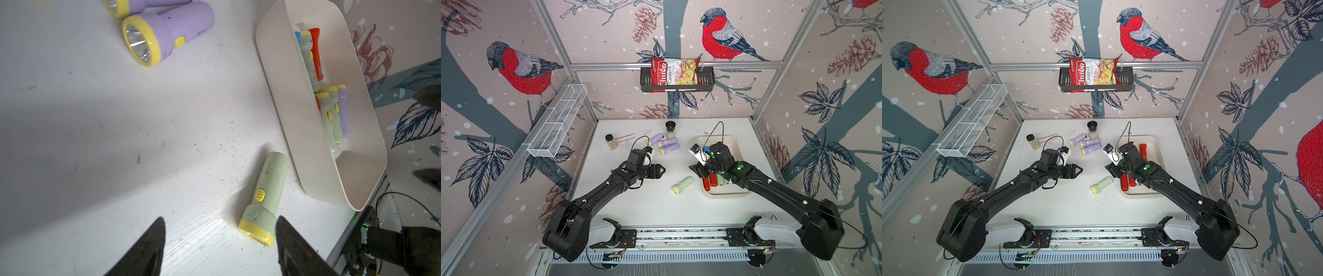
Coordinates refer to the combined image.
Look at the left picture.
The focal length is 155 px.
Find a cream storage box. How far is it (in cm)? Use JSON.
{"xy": [282, 83], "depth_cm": 27.0}
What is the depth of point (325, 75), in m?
0.416
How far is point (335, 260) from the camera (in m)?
0.322
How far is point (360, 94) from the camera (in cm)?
37.2
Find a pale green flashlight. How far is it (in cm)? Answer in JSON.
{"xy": [266, 196], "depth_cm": 21.2}
